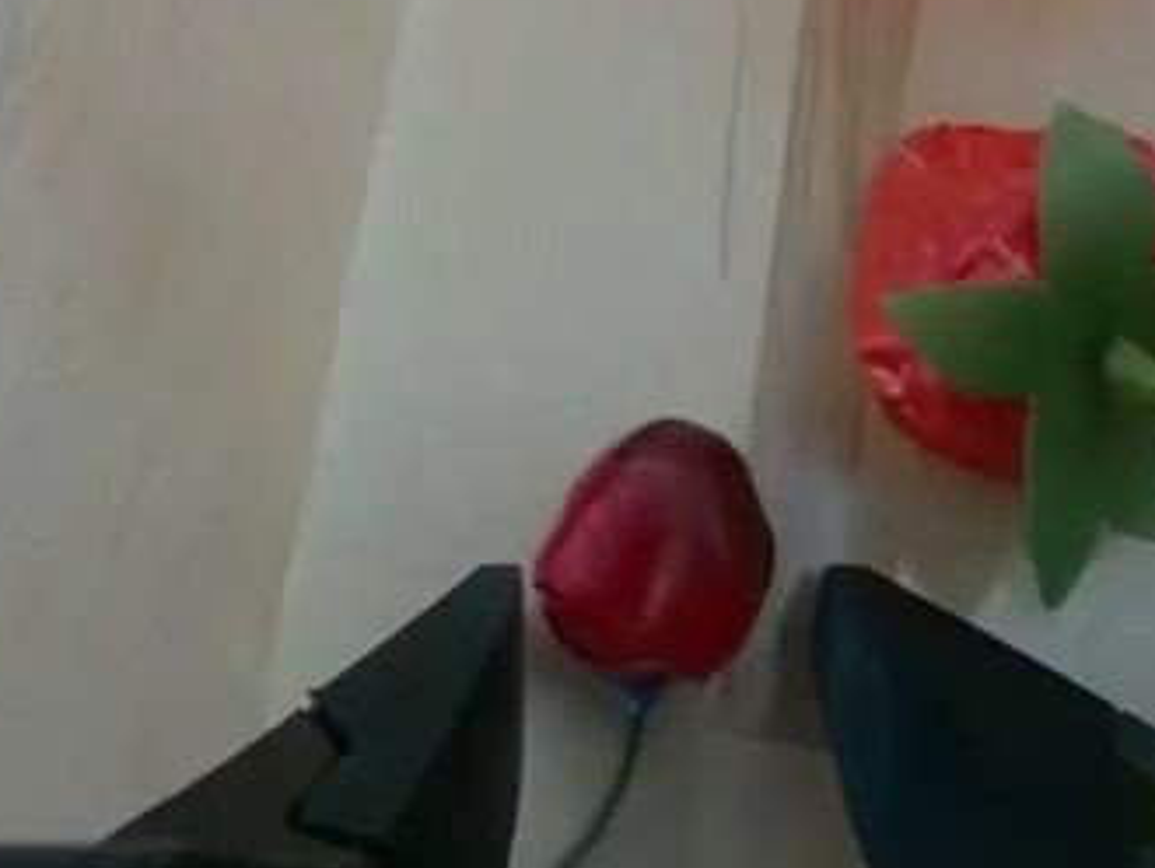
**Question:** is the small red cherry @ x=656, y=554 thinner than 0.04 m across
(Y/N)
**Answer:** Y

